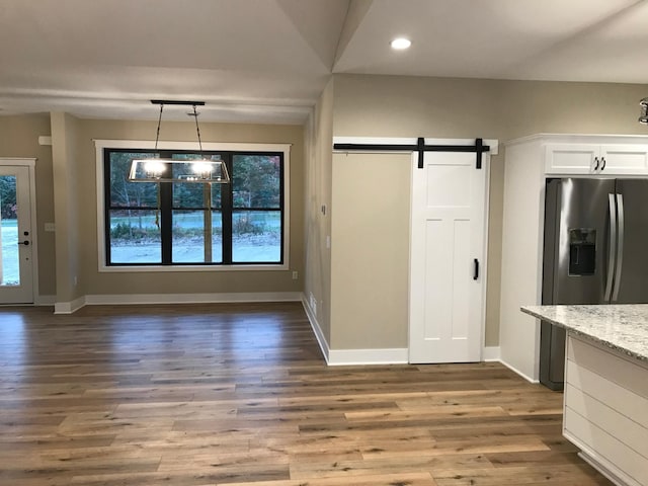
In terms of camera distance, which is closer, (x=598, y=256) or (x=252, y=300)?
(x=598, y=256)

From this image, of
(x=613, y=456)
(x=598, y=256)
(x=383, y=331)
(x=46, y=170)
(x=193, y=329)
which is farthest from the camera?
(x=46, y=170)

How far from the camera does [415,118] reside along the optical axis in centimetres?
435

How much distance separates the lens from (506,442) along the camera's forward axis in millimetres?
3023

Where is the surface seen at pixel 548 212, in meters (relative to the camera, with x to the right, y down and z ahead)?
(1.82, -0.25, 3.93)

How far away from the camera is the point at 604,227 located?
377 cm

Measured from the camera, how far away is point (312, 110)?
6.04 m

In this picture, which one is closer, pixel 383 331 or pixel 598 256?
pixel 598 256

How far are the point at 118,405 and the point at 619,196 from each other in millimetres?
4103

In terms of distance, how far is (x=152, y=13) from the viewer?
3.53 m

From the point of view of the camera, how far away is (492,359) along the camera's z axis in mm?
4613

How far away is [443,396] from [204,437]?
1832mm

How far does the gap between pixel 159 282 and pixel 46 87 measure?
3.17 meters

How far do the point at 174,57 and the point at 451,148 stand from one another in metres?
2.50

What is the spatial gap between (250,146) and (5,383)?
4389 mm

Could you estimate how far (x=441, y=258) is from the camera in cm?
444

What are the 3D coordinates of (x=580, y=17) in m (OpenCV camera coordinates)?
(1.57, -1.38, 2.96)

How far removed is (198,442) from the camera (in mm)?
2992

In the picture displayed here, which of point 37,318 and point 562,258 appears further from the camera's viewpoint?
point 37,318

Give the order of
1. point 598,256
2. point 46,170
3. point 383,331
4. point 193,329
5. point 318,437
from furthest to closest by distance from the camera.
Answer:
1. point 46,170
2. point 193,329
3. point 383,331
4. point 598,256
5. point 318,437

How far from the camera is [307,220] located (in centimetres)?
676

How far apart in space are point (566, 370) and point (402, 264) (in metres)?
1.87

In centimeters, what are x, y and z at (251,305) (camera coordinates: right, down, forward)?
(-106, 91, 705)
